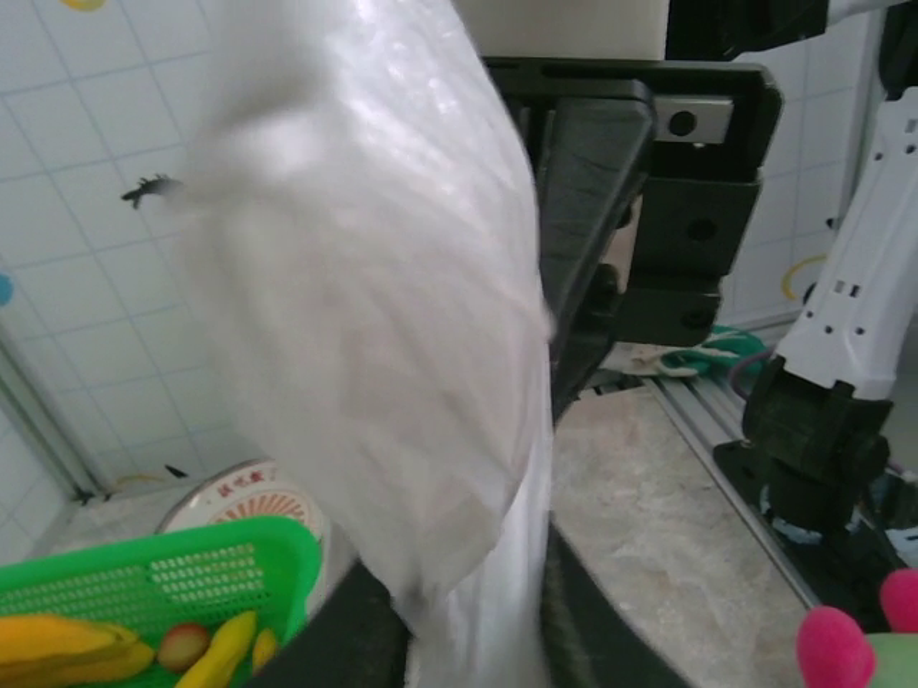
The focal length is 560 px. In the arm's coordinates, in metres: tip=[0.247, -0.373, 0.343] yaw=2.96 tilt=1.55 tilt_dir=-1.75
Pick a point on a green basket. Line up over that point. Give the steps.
Green basket: pixel (208, 574)
Where the gripper would land: (465, 540)
Gap right in the image ~ -0.267 m
Gap up in the image ~ 0.248 m, ignoring height (the point only appears below the landing spot because of the viewpoint)
Image right, in the arm's axes = (cos(yaw), sin(yaw)) = (cos(2.96), sin(2.96)) = (-0.984, 0.181)
Image up, in the arm's axes = (-sin(yaw), cos(yaw)) = (-0.181, -0.984)
Move = gap right * image right + gap up * image up = -0.267 * (-0.984, 0.181) + 0.248 * (-0.181, -0.984) = (0.218, -0.292) m
New position = tip + move = (0.247, -0.373) + (0.218, -0.292) = (0.465, -0.665) m
Length of the move = sqrt(0.218**2 + (-0.292)**2) = 0.364 m
Lined up before moving (within 0.02 m)? 0.364 >= 0.02, so no
